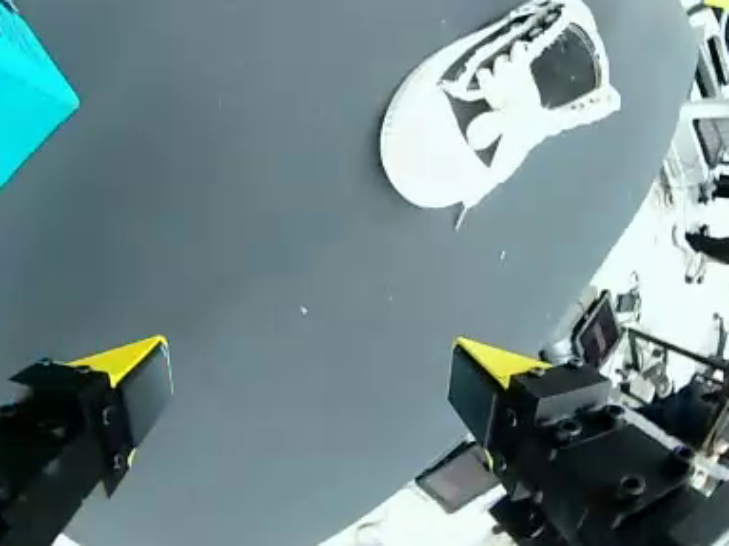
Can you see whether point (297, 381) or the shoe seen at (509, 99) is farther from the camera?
point (297, 381)

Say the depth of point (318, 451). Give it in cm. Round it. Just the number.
34

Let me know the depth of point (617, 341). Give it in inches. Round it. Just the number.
45

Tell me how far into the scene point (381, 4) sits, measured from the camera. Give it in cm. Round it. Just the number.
26

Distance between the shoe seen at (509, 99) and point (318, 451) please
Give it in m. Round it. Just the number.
0.32

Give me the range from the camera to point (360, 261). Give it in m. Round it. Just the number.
0.31

